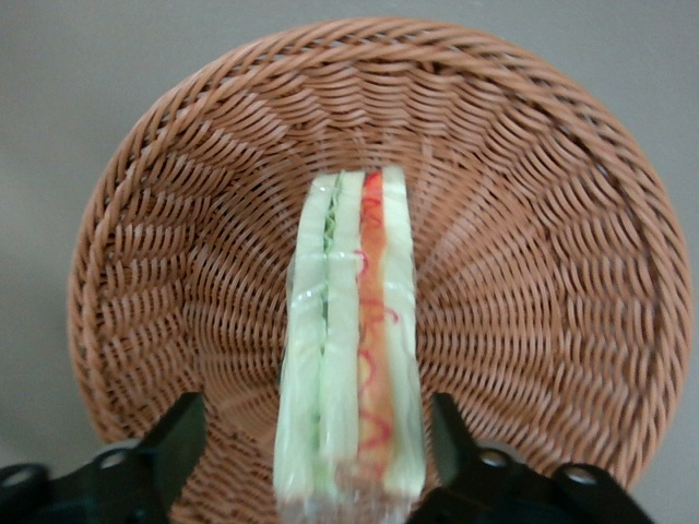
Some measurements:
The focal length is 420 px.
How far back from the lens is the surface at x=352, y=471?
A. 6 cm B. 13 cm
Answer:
B.
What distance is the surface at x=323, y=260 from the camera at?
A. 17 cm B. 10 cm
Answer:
A.
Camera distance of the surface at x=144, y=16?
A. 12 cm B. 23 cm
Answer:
B.
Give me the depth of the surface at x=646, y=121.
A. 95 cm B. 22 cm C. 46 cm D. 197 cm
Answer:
B.
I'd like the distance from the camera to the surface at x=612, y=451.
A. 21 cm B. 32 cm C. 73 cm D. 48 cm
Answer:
A.
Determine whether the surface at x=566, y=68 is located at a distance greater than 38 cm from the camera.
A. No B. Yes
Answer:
A.
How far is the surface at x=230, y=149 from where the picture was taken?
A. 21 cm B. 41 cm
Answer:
A.
